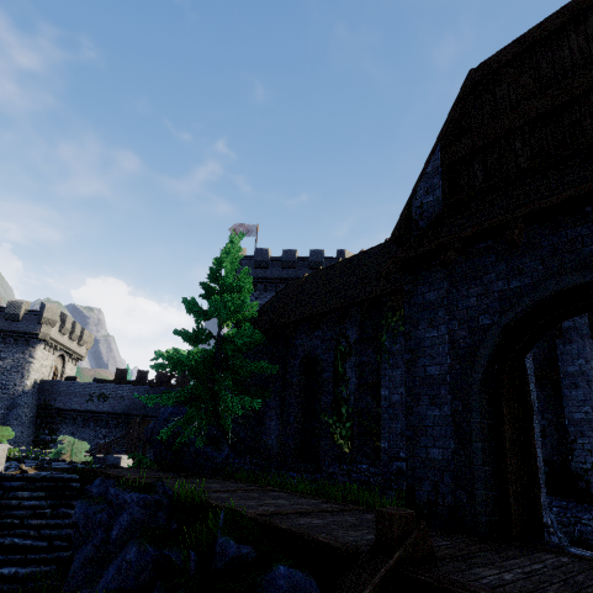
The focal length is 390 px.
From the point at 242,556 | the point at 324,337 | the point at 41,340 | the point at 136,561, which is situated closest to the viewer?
the point at 242,556

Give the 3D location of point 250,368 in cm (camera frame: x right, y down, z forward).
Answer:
(-164, 262, 1408)

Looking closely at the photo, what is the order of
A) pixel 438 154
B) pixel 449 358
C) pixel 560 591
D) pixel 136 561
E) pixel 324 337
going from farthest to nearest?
pixel 324 337
pixel 438 154
pixel 449 358
pixel 136 561
pixel 560 591

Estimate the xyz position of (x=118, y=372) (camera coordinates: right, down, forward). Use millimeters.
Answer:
(-17058, 7433, 37165)

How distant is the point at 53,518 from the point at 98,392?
2927 centimetres

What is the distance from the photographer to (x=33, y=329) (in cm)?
3550

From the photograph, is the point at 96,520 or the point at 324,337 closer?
the point at 96,520

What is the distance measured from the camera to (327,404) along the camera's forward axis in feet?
44.0

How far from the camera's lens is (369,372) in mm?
12413

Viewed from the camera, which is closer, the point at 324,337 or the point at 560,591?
the point at 560,591

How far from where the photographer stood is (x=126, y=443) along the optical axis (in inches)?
1350

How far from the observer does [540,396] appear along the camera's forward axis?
44.0 feet

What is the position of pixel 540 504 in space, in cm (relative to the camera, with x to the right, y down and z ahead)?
(381, 326, 594)

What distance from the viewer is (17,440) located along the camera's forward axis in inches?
1263

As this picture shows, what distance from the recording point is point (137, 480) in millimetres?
9315

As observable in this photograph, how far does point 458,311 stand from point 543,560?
4011 millimetres

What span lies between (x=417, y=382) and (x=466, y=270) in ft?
7.54

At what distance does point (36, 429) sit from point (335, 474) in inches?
1362

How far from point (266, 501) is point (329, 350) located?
22.3 ft

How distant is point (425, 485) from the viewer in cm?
674

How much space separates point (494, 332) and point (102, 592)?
7.08 m

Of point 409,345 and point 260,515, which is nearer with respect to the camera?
point 260,515

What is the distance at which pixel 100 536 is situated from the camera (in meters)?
7.08
